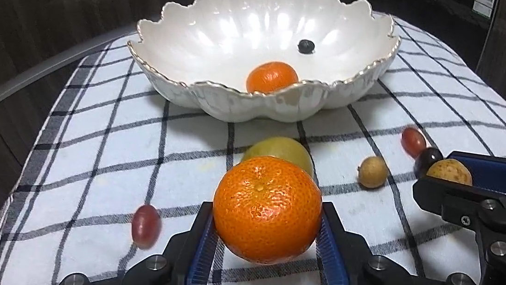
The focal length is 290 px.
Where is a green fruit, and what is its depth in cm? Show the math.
Pixel: (286, 148)
Endpoints: (251, 146), (311, 160)
Size in the image = √((311 − 251)² + (160 − 146)²) = 62 px
Real size ≈ 3.9 cm
Distance = focal length × real size / size in the image = 290 × 3.9 / 62 = 18.2 cm
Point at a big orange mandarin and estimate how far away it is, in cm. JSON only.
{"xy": [265, 201], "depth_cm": 10.0}
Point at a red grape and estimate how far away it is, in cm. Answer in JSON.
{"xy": [147, 222], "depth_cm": 17.0}
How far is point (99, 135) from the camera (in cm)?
24.8
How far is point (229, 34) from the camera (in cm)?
37.8
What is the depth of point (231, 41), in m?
0.374
